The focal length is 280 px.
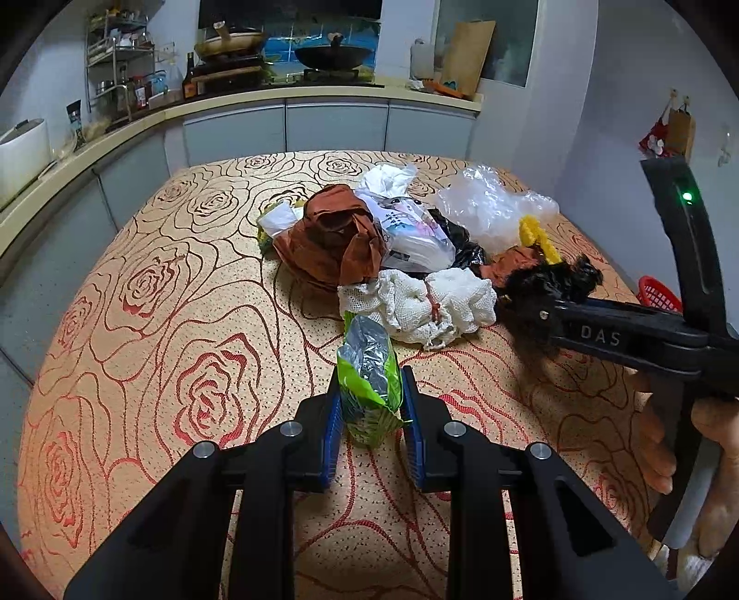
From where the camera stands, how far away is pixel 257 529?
0.131 feet

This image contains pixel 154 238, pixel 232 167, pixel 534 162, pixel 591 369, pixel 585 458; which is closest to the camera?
pixel 585 458

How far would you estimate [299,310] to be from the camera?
0.619ft

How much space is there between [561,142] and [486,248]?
1.007 meters

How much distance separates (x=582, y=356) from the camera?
0.586ft

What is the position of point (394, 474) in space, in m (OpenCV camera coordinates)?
(0.012, 0.081, 0.121)

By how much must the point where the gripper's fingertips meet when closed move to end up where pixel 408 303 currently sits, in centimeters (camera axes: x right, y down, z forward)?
(2.2, -3.7, 2.6)

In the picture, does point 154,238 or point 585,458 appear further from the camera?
point 154,238

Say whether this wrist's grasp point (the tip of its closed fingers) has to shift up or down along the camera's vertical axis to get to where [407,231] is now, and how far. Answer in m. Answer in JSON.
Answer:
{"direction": "up", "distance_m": 0.077}

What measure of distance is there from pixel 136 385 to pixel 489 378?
0.226 meters

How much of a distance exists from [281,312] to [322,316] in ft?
0.094

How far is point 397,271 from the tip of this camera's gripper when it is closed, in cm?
6.4

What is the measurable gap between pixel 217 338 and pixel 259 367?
39 mm

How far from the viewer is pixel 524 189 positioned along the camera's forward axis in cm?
42.6

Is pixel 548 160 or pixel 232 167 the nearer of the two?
pixel 232 167

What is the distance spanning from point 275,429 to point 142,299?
197 mm

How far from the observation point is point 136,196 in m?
0.530

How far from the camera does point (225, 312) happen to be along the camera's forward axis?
0.181m

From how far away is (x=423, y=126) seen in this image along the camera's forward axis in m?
0.906

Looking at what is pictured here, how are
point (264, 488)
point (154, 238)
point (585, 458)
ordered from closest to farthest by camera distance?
point (264, 488) → point (585, 458) → point (154, 238)

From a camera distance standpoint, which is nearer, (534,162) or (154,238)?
(154,238)

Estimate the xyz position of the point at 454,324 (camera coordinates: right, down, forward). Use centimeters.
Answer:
(5.0, 1.1, 16.4)

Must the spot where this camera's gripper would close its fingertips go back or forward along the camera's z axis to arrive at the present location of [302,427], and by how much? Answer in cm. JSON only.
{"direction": "back", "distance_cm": 5.4}

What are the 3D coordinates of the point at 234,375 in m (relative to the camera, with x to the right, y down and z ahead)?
(-0.078, 0.040, 0.149)

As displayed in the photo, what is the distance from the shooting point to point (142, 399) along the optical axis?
0.416 ft

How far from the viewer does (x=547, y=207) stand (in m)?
0.217

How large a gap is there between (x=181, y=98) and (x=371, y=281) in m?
1.438
